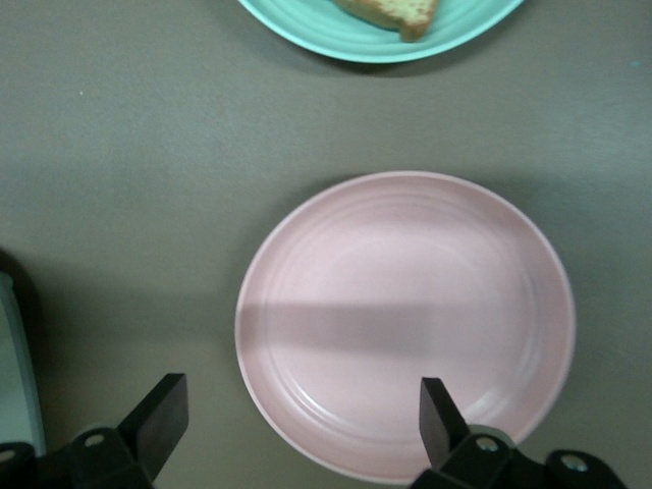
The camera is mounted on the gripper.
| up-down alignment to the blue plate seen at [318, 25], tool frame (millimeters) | up 179 |
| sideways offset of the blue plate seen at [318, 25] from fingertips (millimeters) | right 4 |
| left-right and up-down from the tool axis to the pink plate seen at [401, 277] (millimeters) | right 56 / up 36 |
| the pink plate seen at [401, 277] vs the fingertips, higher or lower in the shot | higher |
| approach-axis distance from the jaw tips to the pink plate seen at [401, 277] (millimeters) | 90 |
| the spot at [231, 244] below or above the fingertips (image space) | above |
